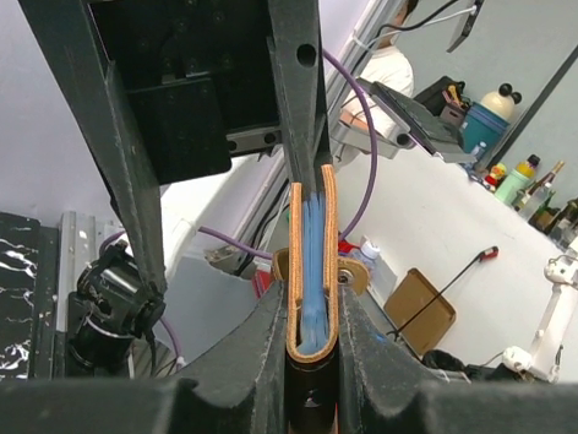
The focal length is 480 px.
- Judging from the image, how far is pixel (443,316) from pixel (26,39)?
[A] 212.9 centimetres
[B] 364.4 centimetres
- [A]
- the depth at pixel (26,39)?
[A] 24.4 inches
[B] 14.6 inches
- [A]
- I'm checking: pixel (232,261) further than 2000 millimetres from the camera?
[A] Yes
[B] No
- [B]
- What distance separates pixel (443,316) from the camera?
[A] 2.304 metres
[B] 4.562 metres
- [A]
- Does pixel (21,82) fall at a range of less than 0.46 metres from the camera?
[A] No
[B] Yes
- [A]
